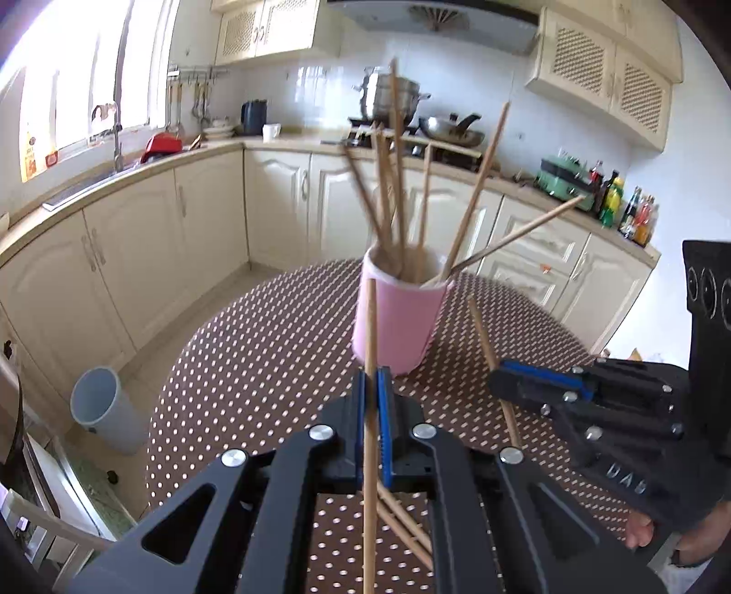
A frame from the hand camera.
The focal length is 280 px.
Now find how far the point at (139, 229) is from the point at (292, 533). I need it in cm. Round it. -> 117cm
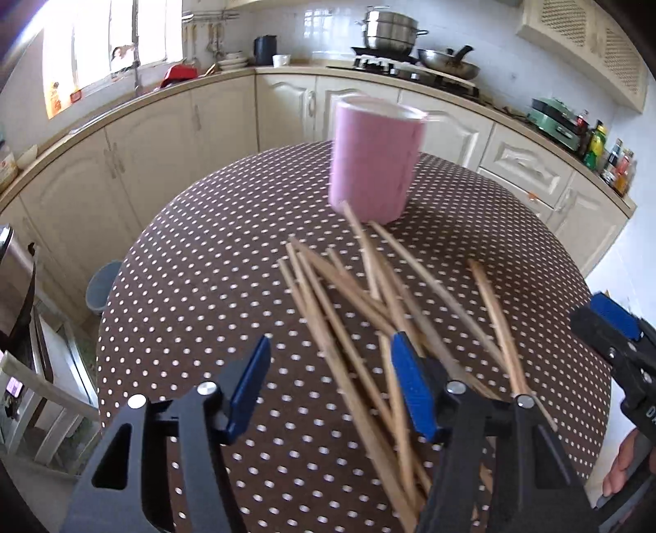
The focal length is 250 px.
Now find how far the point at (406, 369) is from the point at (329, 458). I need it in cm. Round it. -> 7cm
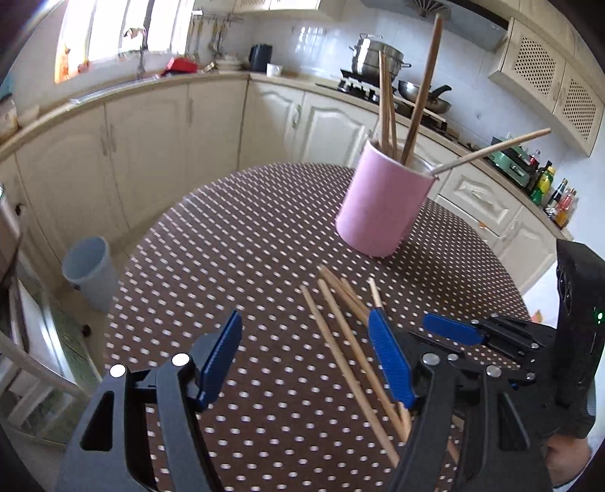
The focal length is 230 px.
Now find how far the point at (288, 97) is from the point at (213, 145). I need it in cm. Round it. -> 52cm
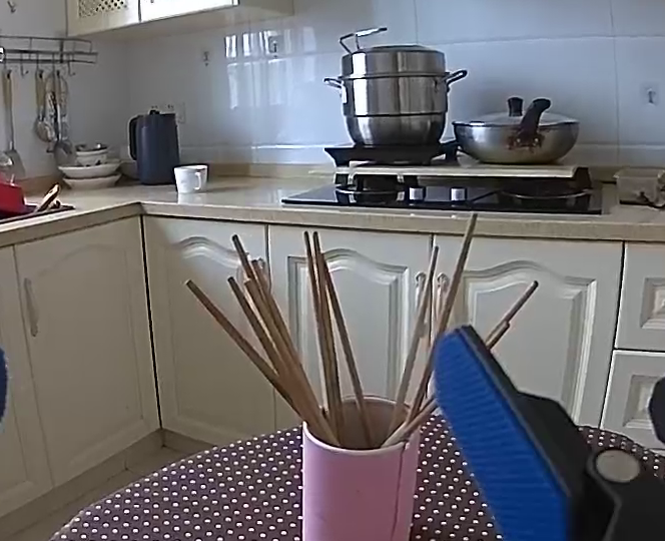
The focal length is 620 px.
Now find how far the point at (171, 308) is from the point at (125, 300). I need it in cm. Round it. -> 13cm
